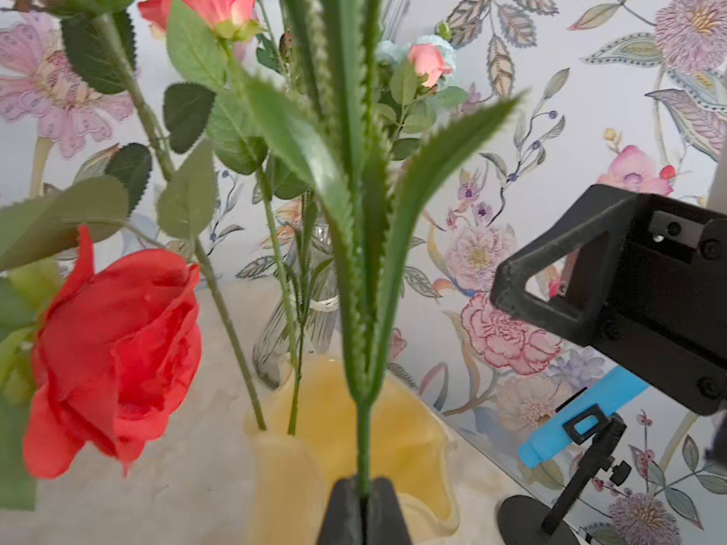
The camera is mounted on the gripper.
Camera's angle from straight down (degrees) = 69
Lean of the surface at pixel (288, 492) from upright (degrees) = 6
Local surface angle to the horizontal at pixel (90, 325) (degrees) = 43
